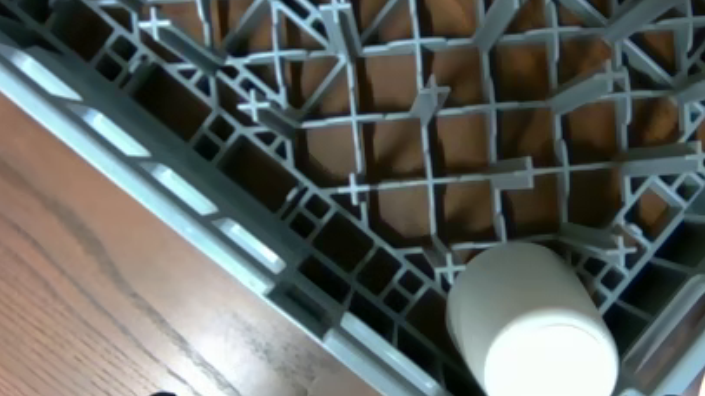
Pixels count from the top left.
Does the point at (372, 360) fall at a range of less than 500 mm from the camera?
Answer: Yes.
Out of the point at (691, 237) and the point at (99, 240), which is closer in?
Answer: The point at (691, 237).
What's the length of the vector from the point at (313, 270) to the point at (290, 70)?
Answer: Around 112 mm.
What's the camera depth reading for the point at (313, 270)?
Answer: 308 mm.
Find the distance between the point at (575, 70) and the camera.
Answer: The point at (575, 70) sits about 315 mm away.
In three-dimensional space, how far apart are the point at (162, 18) and the point at (99, 240)?
Answer: Roughly 131 mm.
What's the depth to the point at (290, 70)?
Answer: 323 mm, roughly.
How far does the camera sit from the point at (162, 18)?
Answer: I'd say 317 mm.
